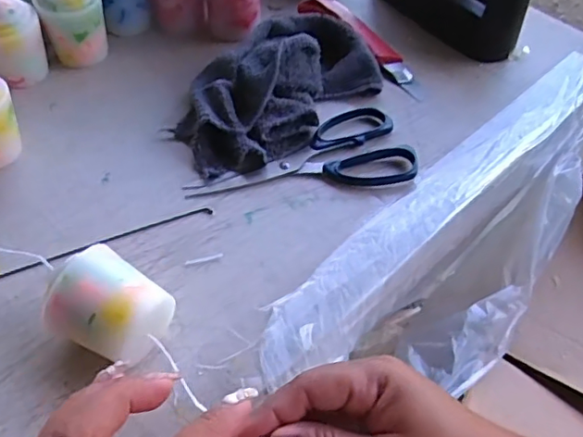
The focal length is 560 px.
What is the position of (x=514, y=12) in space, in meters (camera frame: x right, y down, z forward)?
(0.211, -0.194, 0.532)

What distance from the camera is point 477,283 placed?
54.0cm

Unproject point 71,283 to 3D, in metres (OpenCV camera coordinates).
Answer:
(-0.123, 0.037, 0.316)

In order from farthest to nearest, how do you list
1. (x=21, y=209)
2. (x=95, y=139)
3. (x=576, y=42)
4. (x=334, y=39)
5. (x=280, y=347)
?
(x=576, y=42)
(x=334, y=39)
(x=95, y=139)
(x=21, y=209)
(x=280, y=347)

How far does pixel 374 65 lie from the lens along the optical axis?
0.53m

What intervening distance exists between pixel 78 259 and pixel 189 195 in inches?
4.82

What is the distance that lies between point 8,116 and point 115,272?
0.618 feet

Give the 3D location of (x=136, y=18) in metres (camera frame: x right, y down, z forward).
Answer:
(-0.155, -0.201, 0.565)

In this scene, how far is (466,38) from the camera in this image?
1.833 feet

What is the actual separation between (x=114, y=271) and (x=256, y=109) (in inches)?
7.77

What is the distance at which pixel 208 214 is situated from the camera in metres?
0.42

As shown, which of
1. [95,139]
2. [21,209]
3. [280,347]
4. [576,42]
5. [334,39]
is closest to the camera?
[280,347]

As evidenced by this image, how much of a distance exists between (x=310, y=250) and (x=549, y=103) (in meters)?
0.29

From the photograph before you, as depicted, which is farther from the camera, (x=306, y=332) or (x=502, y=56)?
(x=502, y=56)

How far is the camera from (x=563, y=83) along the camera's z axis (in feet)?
1.78

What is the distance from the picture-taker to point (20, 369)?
0.34m

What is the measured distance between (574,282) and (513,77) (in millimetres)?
205

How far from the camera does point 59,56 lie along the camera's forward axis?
0.53 metres

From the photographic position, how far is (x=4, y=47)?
479 mm

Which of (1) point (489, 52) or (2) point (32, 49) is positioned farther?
(1) point (489, 52)

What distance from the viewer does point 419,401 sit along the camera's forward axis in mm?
258

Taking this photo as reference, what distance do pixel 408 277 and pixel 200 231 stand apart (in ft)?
0.52
